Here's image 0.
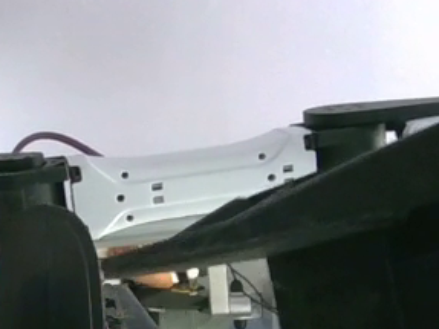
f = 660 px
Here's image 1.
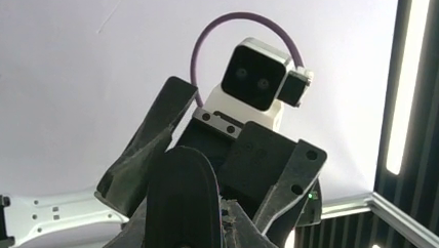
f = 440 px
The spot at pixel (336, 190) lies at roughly 1061 mm from the camera.
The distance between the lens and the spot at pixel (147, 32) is 796 mm.
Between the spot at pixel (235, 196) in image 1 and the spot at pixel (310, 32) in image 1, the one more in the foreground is the spot at pixel (235, 196) in image 1.
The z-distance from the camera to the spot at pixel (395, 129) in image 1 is 2874 mm.
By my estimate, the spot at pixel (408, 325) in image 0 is 190 mm from the camera.
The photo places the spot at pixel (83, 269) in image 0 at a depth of 92 mm.
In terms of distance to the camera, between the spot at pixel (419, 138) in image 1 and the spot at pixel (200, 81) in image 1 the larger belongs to the spot at pixel (419, 138) in image 1.
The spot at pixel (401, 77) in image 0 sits 879 mm from the camera.
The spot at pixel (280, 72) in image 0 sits 849 mm from the camera.
